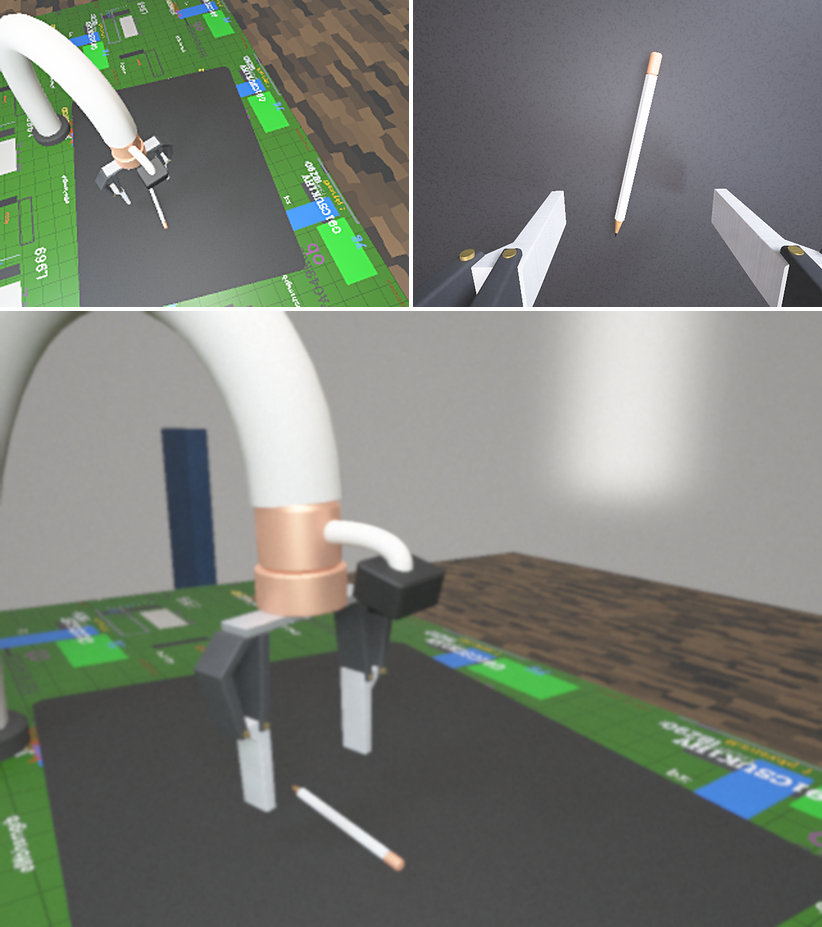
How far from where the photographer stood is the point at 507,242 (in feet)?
0.650

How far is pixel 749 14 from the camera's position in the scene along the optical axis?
0.146 m

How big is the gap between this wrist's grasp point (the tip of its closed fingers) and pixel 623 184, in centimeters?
3.0

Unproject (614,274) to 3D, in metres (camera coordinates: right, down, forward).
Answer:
(-0.002, 0.100, 0.202)

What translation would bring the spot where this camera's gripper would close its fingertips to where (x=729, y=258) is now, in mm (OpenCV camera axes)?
(76, 51, 45)

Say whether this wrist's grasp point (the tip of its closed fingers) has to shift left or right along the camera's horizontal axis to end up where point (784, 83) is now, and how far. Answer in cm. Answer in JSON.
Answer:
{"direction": "right", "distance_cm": 9.4}

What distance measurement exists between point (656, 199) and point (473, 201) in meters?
0.141

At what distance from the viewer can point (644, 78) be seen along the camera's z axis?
0.522 ft

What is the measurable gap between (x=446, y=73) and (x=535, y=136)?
0.233ft

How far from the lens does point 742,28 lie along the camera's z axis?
0.149 metres

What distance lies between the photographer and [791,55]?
5.96 inches

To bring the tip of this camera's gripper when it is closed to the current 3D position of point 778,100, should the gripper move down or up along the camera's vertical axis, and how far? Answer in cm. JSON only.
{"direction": "up", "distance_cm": 6.6}

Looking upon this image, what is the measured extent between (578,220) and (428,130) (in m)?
0.127

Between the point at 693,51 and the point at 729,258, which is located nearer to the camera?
the point at 693,51

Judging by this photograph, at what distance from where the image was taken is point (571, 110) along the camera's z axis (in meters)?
0.167

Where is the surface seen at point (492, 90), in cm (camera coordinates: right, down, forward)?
(-8.5, -4.3, 16.6)

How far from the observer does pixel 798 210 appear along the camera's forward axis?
17.9cm

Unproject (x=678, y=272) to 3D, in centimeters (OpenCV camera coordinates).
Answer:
(4.9, 9.6, 19.8)

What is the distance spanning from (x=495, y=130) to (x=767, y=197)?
0.660 ft

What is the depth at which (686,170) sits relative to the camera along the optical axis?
17.5cm

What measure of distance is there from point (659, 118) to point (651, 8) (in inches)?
2.64

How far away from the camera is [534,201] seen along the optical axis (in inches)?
7.36

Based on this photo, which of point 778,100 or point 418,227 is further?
point 418,227

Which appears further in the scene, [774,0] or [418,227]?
[418,227]

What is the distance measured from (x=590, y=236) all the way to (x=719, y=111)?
133 mm
